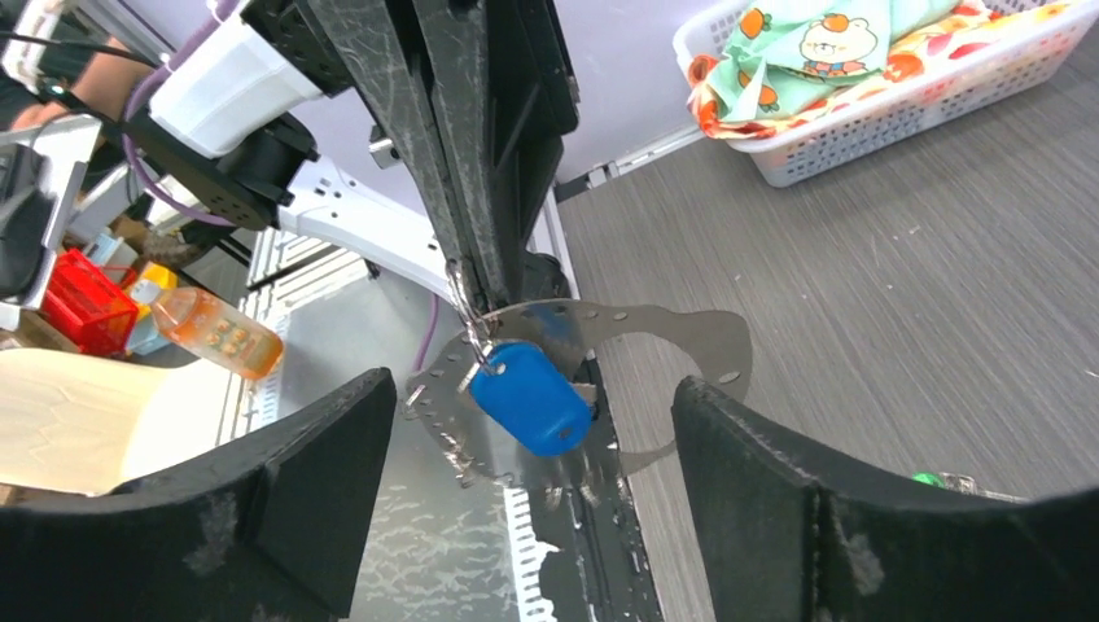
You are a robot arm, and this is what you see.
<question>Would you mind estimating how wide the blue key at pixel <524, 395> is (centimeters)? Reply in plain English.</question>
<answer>A grasp on the blue key at pixel <524, 395> requires a jaw opening of about 2.0 centimeters.</answer>
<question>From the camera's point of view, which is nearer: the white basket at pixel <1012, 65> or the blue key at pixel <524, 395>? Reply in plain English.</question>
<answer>Between the white basket at pixel <1012, 65> and the blue key at pixel <524, 395>, the one that comes first in depth is the blue key.</answer>
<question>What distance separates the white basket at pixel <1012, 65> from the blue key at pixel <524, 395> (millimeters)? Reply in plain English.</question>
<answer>In the real scene, the white basket at pixel <1012, 65> and the blue key at pixel <524, 395> are separated by 624 millimeters, point to point.</answer>
